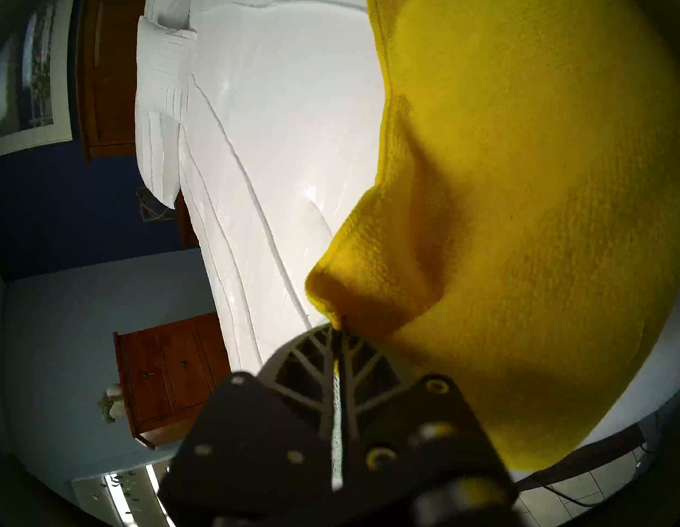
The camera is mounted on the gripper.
(1) Determine the additional camera distance of the point at column 158, row 120 over the point at column 207, row 230. (in cm) Tell me briefly.
Solution: Roughly 18.1 centimetres.
(2) Find the distance between the point at column 308, row 349 and the camera. (in cm) Answer in a sentence.
Solution: The depth is 10.2 centimetres.
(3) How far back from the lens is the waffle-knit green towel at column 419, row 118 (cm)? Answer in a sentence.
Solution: I don't see any waffle-knit green towel in this image.
(4) In this picture, how far from the camera is the cloth at column 521, row 217 (cm)? Tell me briefly.
Solution: 8.7 centimetres from the camera.
